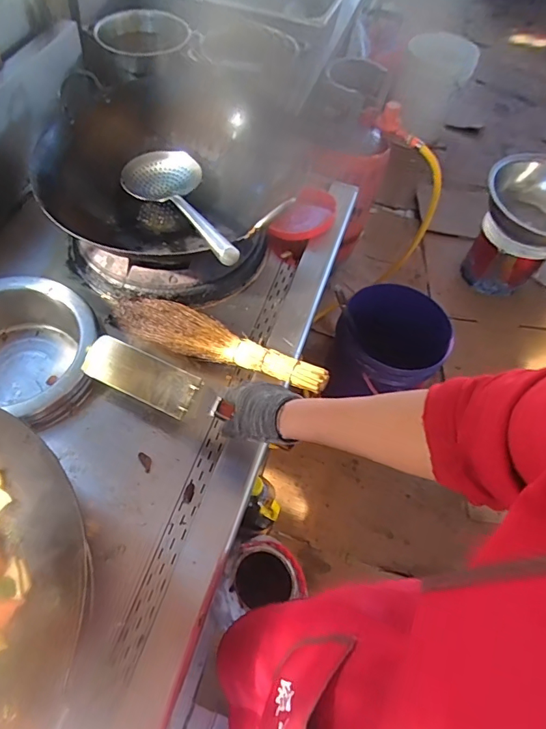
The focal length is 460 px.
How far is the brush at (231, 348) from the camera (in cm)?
79.6
